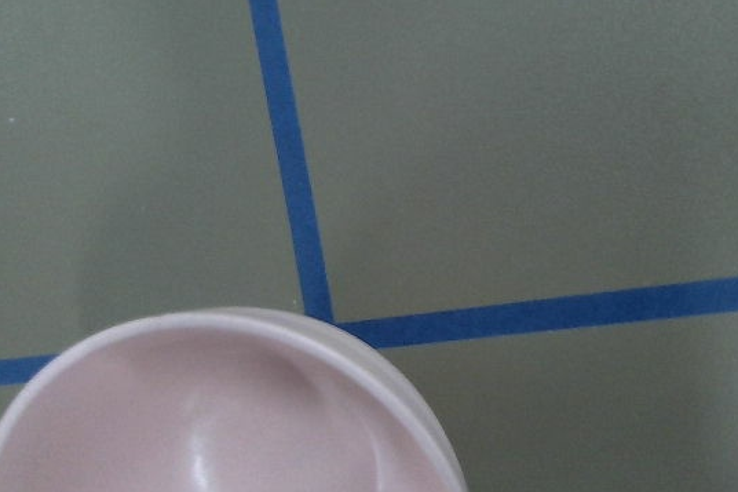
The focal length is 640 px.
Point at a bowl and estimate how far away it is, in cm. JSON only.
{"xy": [232, 421], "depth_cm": 19.5}
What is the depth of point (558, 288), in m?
0.20
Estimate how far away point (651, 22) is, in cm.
18.7
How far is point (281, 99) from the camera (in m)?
0.21
